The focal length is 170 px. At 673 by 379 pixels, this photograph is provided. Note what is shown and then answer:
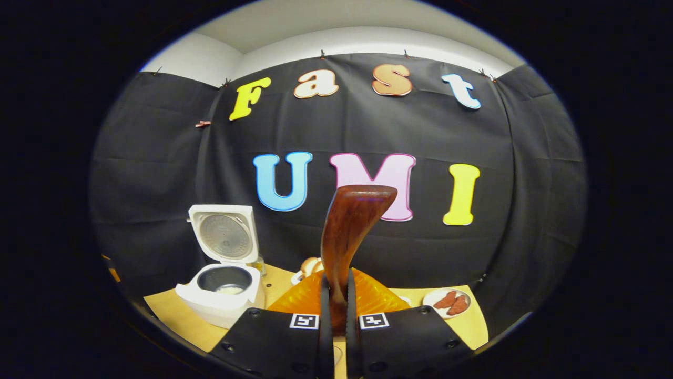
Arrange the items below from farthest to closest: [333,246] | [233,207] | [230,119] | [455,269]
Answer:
1. [230,119]
2. [455,269]
3. [233,207]
4. [333,246]

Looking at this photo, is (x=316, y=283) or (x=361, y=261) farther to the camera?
(x=361, y=261)

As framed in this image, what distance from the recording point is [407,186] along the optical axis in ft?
2.21

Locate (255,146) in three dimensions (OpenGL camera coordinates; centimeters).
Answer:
(-43.3, 28.5, -79.0)

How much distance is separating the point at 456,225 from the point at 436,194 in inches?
7.89

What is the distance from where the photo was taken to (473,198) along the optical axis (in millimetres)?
593

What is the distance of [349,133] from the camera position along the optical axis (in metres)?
0.72

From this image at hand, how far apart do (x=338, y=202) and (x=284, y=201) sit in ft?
2.50

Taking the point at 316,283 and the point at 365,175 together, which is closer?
the point at 316,283

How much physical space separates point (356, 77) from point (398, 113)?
13.43 inches

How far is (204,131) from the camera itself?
0.76 metres

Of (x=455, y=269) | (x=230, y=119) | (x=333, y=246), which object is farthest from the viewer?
(x=230, y=119)

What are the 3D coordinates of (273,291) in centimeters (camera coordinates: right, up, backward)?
(-25.8, -45.5, -54.5)

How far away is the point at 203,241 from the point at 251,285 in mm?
268

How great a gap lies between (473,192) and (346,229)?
0.81 metres

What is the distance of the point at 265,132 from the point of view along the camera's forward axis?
30.78 inches

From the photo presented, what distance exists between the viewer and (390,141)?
68.4cm

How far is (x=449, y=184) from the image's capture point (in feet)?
2.06

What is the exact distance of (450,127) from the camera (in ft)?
2.03

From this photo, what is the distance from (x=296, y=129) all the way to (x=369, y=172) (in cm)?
43.0

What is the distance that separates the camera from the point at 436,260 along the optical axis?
642 millimetres

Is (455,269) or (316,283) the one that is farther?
(455,269)

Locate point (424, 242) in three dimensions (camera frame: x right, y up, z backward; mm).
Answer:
(393, -250, -658)
